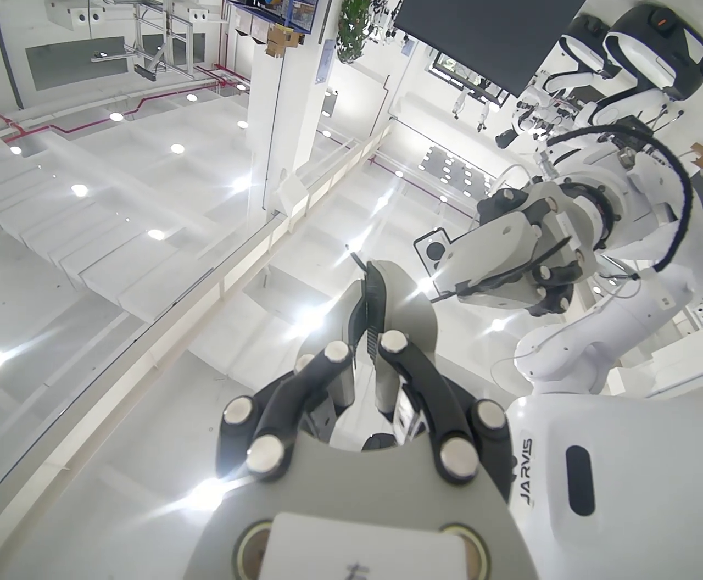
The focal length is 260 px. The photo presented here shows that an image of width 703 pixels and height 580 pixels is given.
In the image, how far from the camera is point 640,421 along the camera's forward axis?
0.28 m

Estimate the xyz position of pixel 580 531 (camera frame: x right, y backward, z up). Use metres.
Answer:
(0.216, -0.231, -0.249)

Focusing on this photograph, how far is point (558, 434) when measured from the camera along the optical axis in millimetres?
309

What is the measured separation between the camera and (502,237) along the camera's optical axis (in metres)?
0.16

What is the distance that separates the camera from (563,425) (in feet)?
1.03

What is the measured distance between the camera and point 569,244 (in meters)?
0.17

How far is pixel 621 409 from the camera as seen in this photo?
0.30 metres

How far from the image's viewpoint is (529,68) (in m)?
1.17

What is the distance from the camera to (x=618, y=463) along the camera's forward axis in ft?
0.85

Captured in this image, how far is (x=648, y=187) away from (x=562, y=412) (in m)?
0.28

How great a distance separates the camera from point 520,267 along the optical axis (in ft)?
0.51

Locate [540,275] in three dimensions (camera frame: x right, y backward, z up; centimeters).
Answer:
(11.5, -16.5, 0.2)

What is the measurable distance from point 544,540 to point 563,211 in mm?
326

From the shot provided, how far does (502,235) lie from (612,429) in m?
0.31

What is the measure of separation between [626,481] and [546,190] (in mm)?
312

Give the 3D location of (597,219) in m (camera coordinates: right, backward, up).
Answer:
(0.169, -0.181, 0.043)
